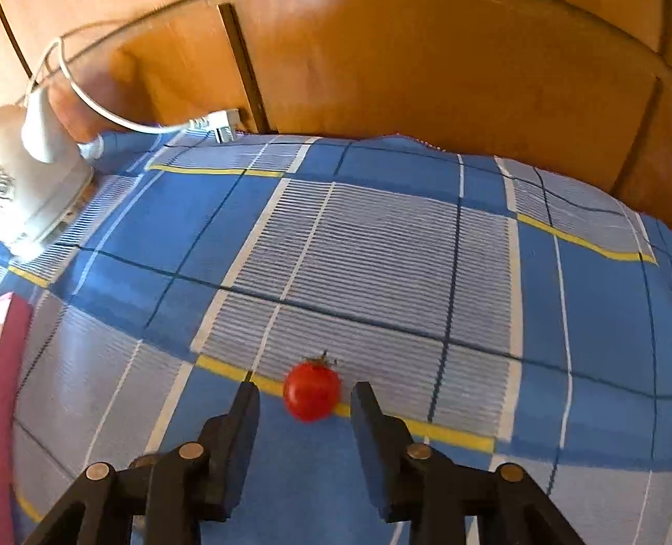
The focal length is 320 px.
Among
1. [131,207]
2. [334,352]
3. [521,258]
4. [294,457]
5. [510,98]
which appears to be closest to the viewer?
[294,457]

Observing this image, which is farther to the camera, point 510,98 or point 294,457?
point 510,98

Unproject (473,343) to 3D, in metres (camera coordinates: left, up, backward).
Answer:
(-0.074, -0.036, -0.157)

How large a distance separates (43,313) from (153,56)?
0.940 feet

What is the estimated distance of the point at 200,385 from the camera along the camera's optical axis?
15.3 cm

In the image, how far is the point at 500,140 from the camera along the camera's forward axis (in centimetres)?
25.1

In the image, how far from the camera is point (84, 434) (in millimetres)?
131

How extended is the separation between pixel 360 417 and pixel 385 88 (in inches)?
10.38

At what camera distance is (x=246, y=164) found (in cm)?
26.4

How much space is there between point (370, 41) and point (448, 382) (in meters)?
0.259

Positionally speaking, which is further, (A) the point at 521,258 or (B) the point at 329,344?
(A) the point at 521,258

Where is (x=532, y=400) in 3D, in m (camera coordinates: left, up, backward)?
(-0.106, -0.063, -0.135)

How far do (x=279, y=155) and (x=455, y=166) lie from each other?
0.491ft

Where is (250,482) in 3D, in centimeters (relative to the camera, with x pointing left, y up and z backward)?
(3.9, -9.9, -12.3)

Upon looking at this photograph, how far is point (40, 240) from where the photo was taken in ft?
0.767

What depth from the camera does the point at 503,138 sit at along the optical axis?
0.249m

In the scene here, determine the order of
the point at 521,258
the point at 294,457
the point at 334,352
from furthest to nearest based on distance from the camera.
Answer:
1. the point at 521,258
2. the point at 334,352
3. the point at 294,457

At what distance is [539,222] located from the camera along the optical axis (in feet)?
0.667

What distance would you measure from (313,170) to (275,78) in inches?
4.51

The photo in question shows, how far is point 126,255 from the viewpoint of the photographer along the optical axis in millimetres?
211

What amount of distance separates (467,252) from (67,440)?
288mm

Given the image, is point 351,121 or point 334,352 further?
point 351,121

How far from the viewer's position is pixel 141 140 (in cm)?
33.1
